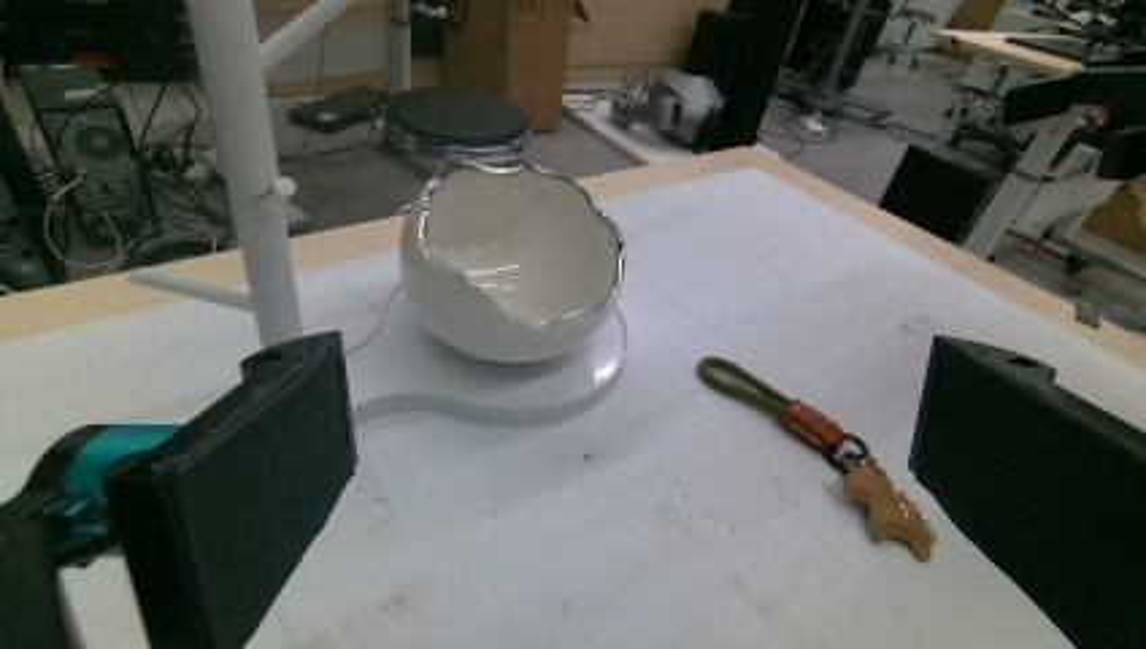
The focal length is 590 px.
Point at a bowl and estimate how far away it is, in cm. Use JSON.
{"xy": [512, 242], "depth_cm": 40.1}
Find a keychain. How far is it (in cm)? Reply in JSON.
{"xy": [895, 520], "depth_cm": 32.8}
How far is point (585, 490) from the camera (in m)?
0.323
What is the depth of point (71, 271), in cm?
134.4
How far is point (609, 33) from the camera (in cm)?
294.4
